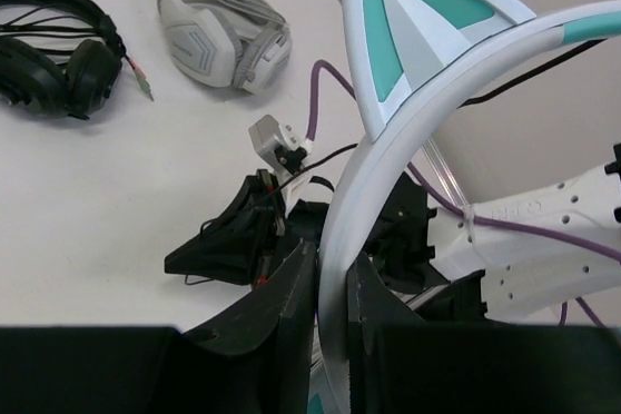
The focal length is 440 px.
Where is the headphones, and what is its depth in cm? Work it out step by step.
Position in the image: (227, 37)
Opposite edges: (157, 1), (284, 65)
Apparent size = sqrt((284 - 157)^2 + (65 - 1)^2) = 142 px
Actual size ≈ 18.8 cm
Distance = focal length * actual size / apparent size = 440 * 18.8 / 142 = 58.3 cm
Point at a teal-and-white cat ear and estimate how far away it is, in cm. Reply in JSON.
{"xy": [417, 8], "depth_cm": 11.0}
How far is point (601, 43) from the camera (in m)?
0.662
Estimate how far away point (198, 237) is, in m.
0.412
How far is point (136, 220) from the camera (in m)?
0.501
